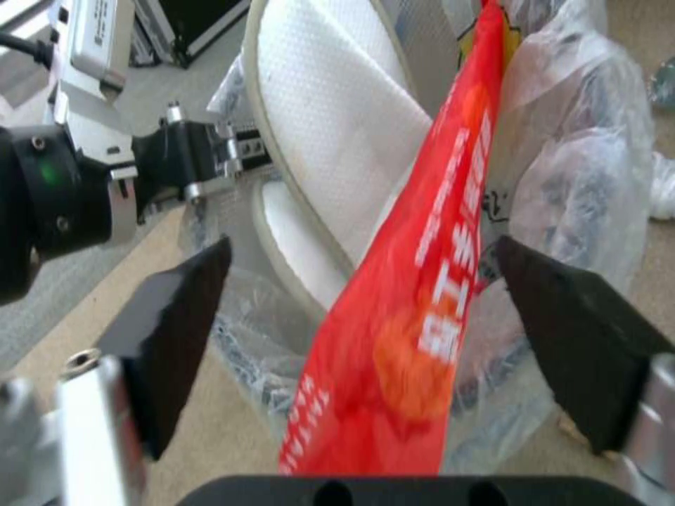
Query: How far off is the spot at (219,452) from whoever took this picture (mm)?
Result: Roughly 491mm from the viewpoint.
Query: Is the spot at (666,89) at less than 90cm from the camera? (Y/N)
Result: Y
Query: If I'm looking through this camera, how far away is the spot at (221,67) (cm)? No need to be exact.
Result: 131cm from the camera.
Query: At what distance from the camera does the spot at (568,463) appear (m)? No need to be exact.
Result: The spot at (568,463) sits about 0.36m away.
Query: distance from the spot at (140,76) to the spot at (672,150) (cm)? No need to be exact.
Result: About 184cm, straight-line.
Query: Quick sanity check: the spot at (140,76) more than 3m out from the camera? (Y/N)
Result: N
